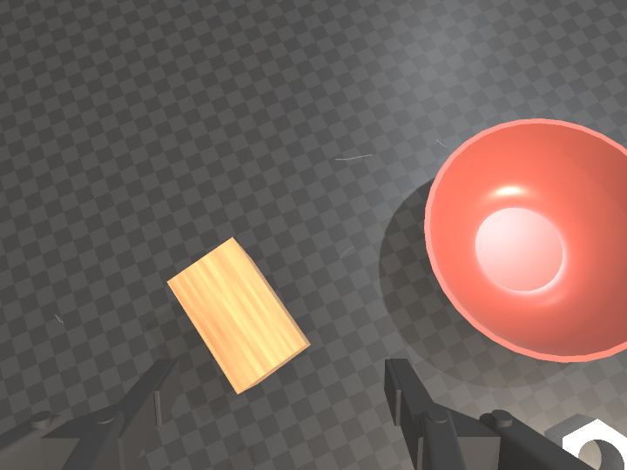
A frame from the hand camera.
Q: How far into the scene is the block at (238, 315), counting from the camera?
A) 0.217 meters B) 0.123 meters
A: A
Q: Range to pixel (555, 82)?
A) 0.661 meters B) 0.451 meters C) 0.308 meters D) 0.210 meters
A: C
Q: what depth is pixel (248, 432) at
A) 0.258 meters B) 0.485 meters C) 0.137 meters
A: A
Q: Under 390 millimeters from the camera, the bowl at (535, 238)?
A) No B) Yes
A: B
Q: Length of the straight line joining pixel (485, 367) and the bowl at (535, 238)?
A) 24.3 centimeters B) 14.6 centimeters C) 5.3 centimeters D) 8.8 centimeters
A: D
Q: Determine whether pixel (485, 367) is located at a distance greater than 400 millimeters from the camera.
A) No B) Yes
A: A
